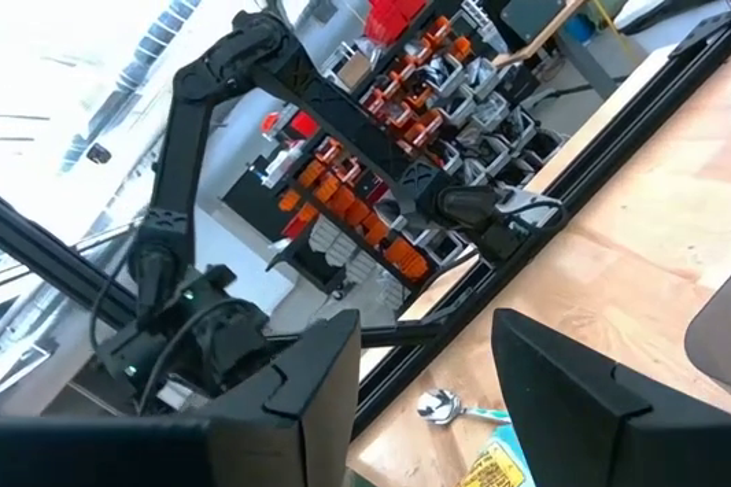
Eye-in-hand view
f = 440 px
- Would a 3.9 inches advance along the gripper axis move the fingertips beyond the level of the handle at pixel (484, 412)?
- no
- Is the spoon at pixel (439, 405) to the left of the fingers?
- no
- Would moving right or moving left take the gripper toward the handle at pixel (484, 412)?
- right
